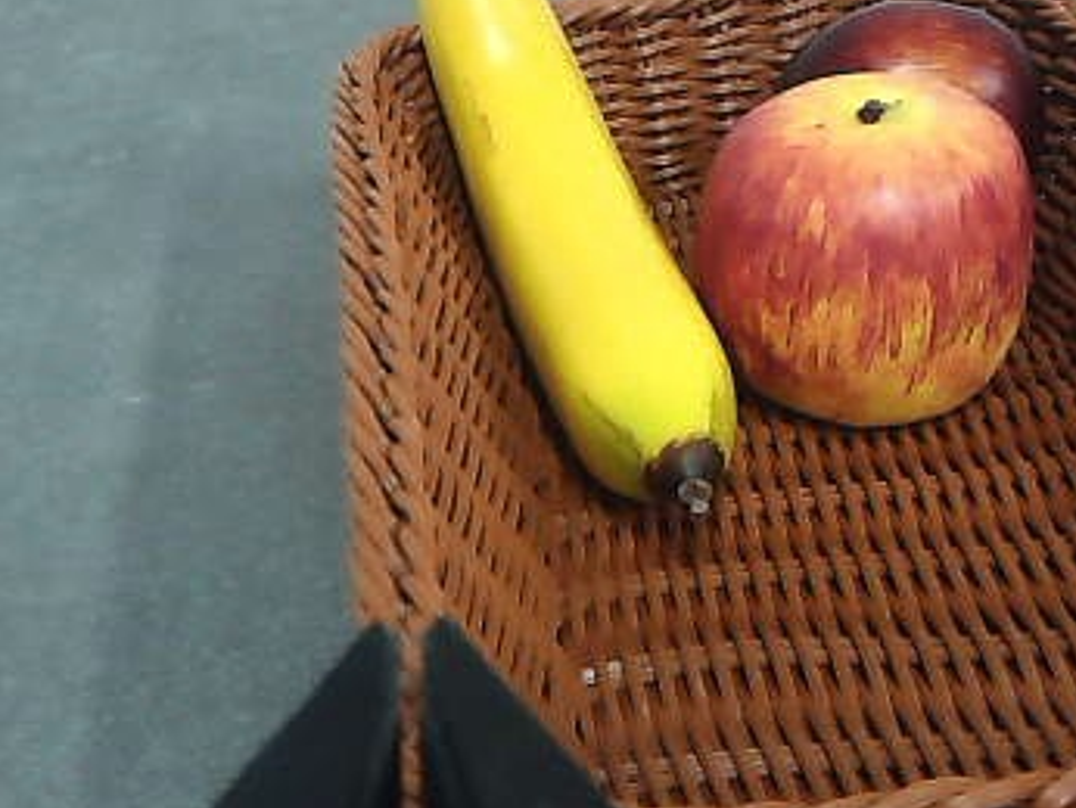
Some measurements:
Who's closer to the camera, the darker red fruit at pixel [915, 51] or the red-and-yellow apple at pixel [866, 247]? The red-and-yellow apple
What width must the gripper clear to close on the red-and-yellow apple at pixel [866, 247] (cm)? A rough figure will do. 7 cm
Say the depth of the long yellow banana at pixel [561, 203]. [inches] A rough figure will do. 13 in
